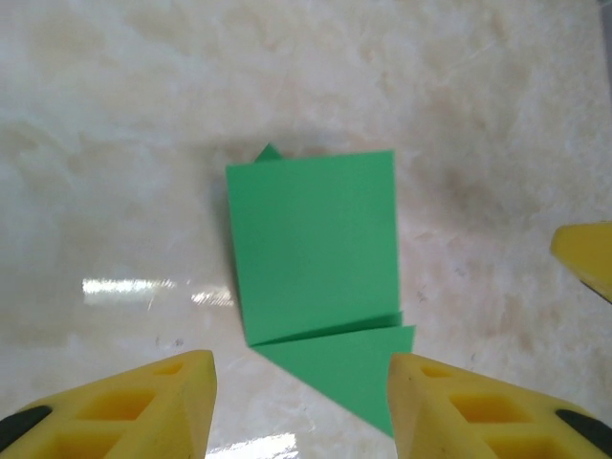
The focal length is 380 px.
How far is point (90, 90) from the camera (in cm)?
17.1
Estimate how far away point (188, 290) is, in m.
0.186
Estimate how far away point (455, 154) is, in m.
0.328
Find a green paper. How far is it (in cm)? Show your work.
Pixel: (313, 219)
Opposite edges: (309, 159), (325, 328)
Apparent size = sqrt((325 - 309)**2 + (328 - 159)**2) = 170 px
True size ~ 9.2 cm
Depth = focal length * true size / apparent size = 380 * 9.2 / 170 = 20.6 cm
